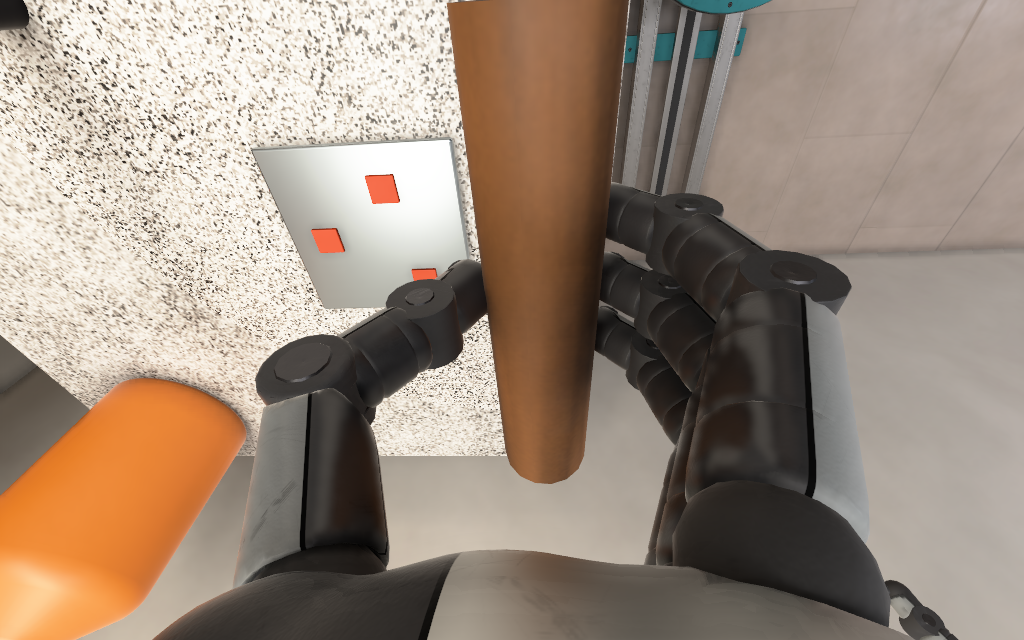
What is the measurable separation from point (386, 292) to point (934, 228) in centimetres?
181.2

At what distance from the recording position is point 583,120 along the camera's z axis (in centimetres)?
7.8

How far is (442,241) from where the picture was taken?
39.6 cm

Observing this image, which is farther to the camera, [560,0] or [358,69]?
[358,69]

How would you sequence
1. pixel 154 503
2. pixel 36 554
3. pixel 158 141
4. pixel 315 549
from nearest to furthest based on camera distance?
pixel 315 549, pixel 158 141, pixel 36 554, pixel 154 503

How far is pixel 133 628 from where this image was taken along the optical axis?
661mm

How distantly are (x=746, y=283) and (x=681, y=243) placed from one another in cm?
2.3

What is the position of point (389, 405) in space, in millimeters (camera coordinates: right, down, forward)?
(-182, 127, 585)

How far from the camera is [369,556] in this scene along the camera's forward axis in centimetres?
6.4

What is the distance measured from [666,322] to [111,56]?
18.14 inches

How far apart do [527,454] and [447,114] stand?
289 mm

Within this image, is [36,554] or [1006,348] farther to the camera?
[1006,348]

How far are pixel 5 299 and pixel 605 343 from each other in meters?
0.73

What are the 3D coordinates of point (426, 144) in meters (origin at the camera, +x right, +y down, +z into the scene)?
(-0.073, -0.150, 0.336)

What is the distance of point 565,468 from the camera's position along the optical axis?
0.16 meters

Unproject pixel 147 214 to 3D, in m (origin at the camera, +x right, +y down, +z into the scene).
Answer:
(-0.368, -0.106, 0.397)

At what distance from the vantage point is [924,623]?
0.30 m

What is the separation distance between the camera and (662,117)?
1112 millimetres

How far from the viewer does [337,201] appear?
372mm

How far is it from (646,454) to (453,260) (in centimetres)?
66.3

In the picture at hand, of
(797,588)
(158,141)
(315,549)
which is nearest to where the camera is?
(797,588)

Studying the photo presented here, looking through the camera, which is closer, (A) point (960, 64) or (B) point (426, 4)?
(B) point (426, 4)

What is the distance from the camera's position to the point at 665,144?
3.789 feet
